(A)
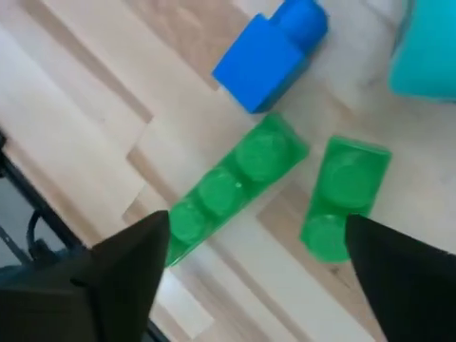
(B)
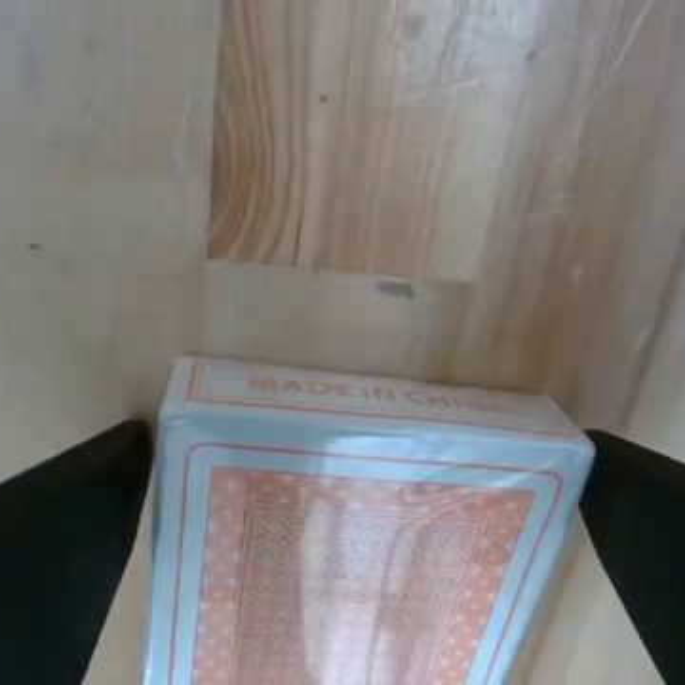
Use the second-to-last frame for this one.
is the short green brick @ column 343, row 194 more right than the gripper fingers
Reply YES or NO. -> YES
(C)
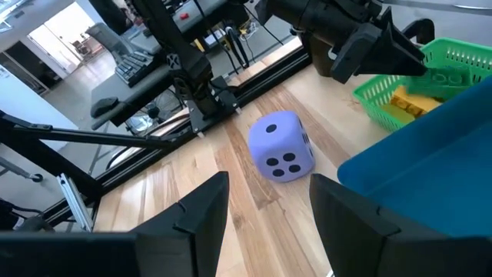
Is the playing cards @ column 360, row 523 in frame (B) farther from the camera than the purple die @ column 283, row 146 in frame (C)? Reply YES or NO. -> NO
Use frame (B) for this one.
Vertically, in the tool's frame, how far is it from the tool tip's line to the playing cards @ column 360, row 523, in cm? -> down 1.3 centimetres
